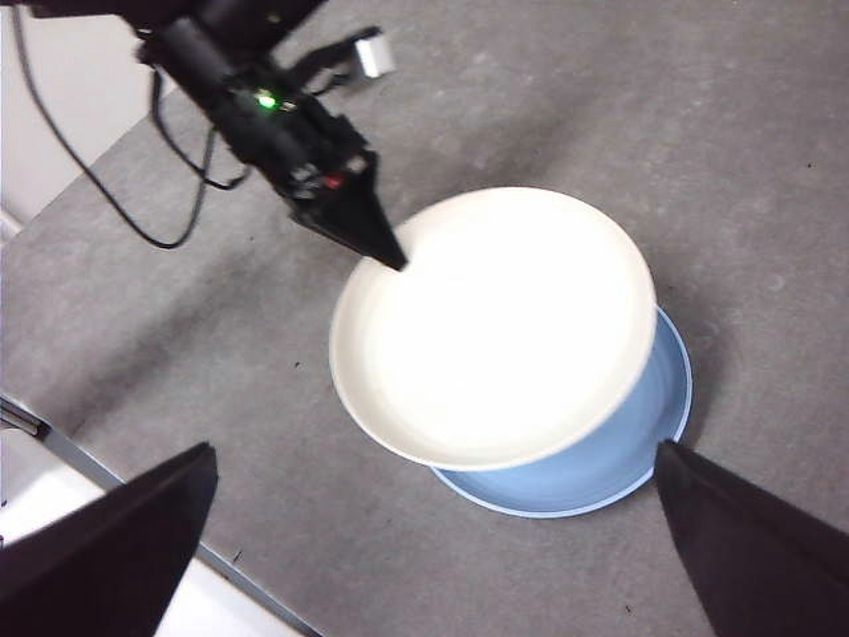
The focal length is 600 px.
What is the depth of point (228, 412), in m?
0.504
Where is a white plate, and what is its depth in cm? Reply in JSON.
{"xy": [498, 325], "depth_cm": 37.9}
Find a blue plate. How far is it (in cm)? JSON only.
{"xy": [624, 458], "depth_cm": 39.5}
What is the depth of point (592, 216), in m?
0.363
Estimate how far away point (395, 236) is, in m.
0.394
